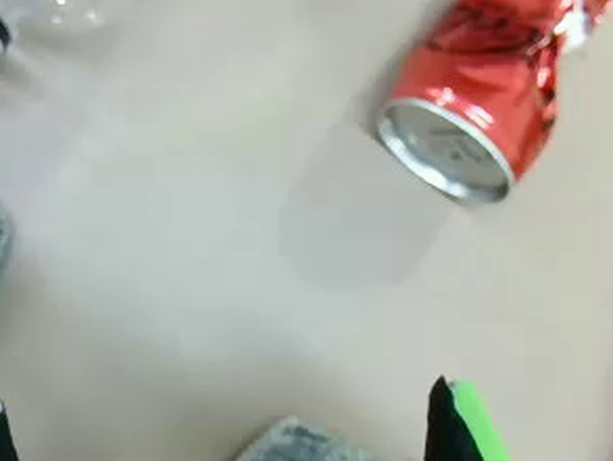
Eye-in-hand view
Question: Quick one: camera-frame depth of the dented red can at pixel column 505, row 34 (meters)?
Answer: approx. 0.246 meters

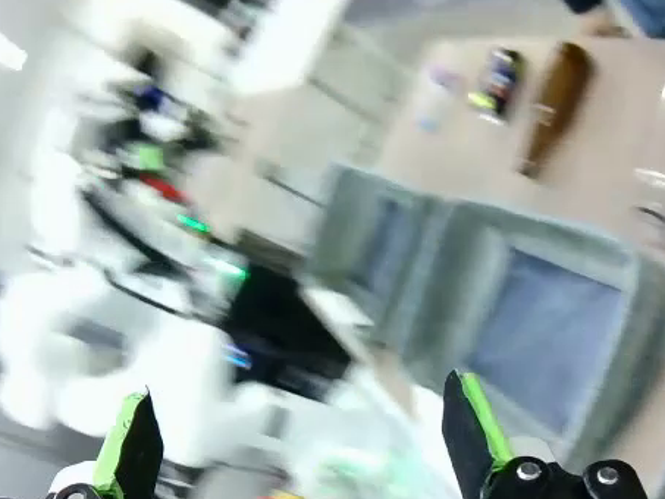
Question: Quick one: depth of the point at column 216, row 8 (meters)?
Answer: approx. 4.860 meters

